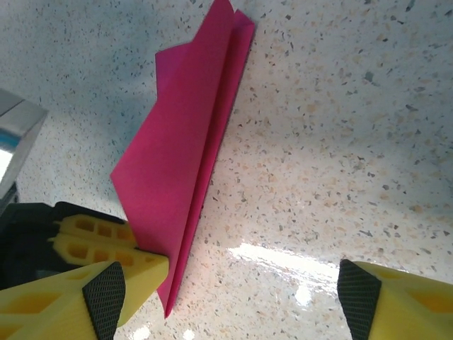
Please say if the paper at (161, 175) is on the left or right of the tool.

left

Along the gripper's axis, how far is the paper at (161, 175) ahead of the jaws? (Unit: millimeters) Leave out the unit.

56

